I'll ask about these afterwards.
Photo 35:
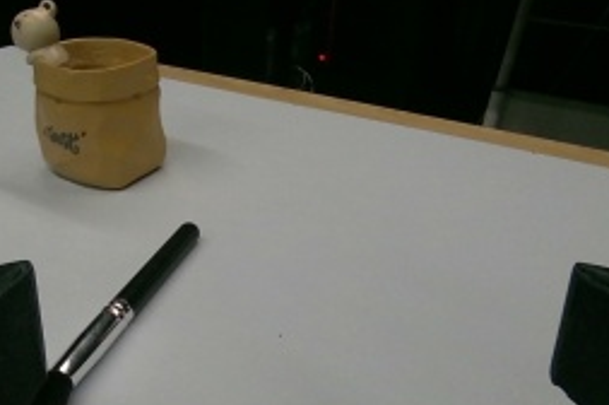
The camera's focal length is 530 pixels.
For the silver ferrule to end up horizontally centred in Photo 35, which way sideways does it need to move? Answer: Right.
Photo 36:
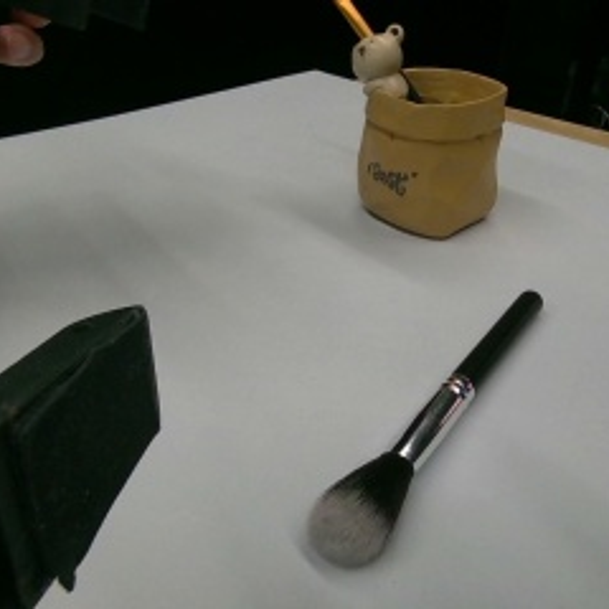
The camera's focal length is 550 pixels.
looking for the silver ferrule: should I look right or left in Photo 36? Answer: Right.
